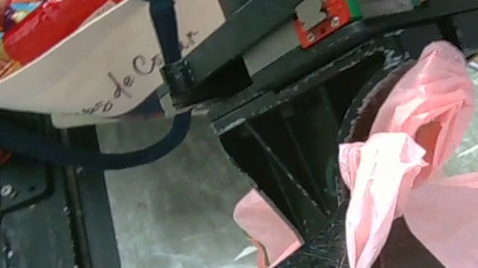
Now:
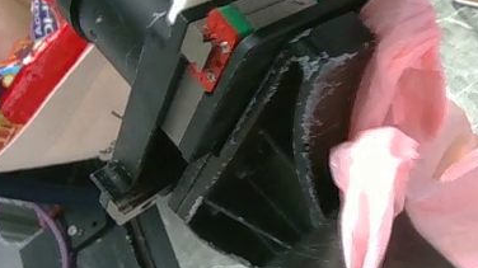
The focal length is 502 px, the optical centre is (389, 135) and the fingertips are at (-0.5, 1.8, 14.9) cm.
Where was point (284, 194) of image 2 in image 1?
[311, 139]
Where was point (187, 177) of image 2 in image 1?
[238, 98]
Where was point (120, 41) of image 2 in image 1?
out of view
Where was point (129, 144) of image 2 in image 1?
[206, 55]
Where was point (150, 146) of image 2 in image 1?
[224, 66]
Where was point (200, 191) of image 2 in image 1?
[245, 114]
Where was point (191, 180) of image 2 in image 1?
[240, 102]
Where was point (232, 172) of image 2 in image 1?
[279, 109]
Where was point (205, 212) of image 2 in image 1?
[238, 131]
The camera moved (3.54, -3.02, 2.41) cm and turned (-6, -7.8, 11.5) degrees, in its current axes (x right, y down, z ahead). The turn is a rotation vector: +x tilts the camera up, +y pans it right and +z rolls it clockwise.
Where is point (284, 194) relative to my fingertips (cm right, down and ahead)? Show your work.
Same point in image 1: (311, 139)
Lens distortion: small
With the camera's turn undone = (311, 139) rotated by (6, 7.8, -11.5) degrees = (377, 95)
Disparity in y = 95 - 194 = -99 px
Pixels from centre = 95 - 135 = -40 px
Depth = (focal length * move down - pixels from centre * move ahead) / disparity = (502 * (-3.02) - (-40) * 2.41) / (-99) = (-1516.04 - (-96.4)) / (-99) = -1419.64 / (-99) = 14.3 cm
Right of the camera = (x - centre x) * depth / focal length = (284 - 389) * 14.3 / 502 = -3.0 cm
Down from the camera = (y - centre y) * depth / focal length = (194 - 135) * 14.3 / 502 = 1.7 cm
From the fingertips = (right, down, depth) - fingertips = (-3.0, 1.7, 14.3) - (-0.5, 1.8, 14.9) = (-2.5, -0.1, -0.6) cm
Would the fingertips close on that exact spot? maybe
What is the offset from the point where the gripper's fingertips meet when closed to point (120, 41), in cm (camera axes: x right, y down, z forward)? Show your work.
Same point in image 1: out of view, so can't triangulate
Depth by eye ≈ 13.1 cm
Right of the camera = (x - centre x) * depth / focal length = (120 - 389) * 13.1 / 502 = -7.0 cm
Down from the camera = (y - centre y) * depth / focal length = (41 - 135) * 13.1 / 502 = -2.5 cm
From the fingertips = (right, down, depth) - fingertips = (-7.0, -2.5, 13.1) - (-0.5, 1.8, 14.9) = (-6.5, -4.3, -1.8) cm
Would the fingertips close on that exact spot? no
